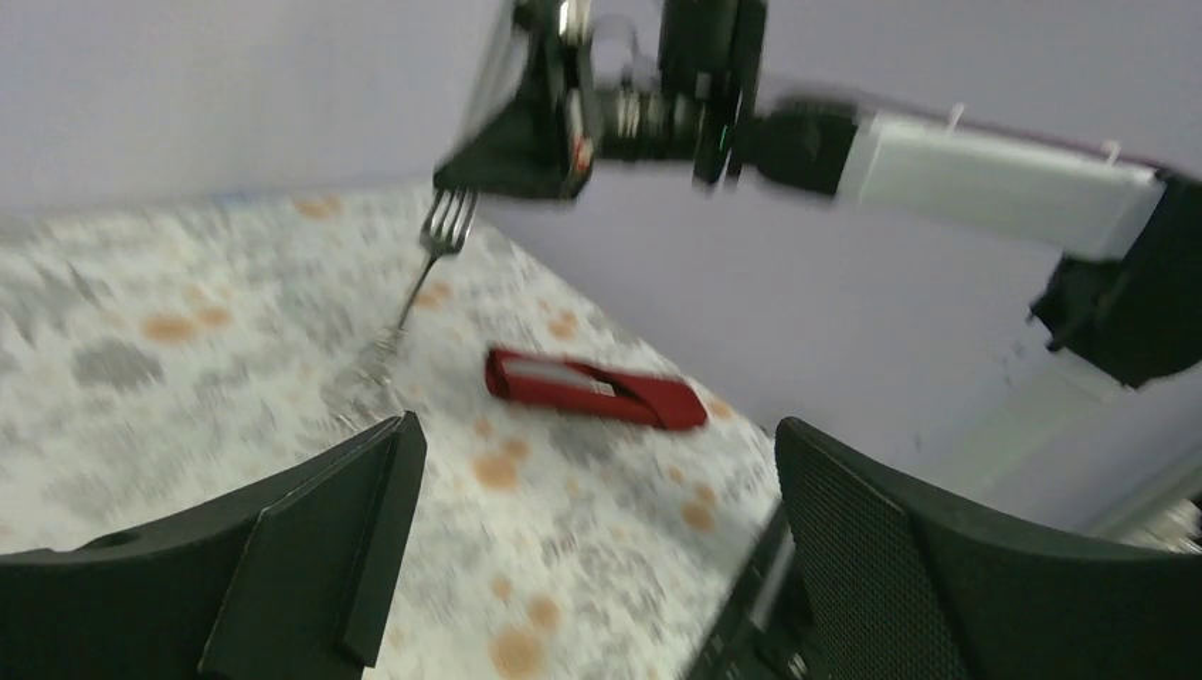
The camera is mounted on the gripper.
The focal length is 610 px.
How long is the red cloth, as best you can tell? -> 27.6cm
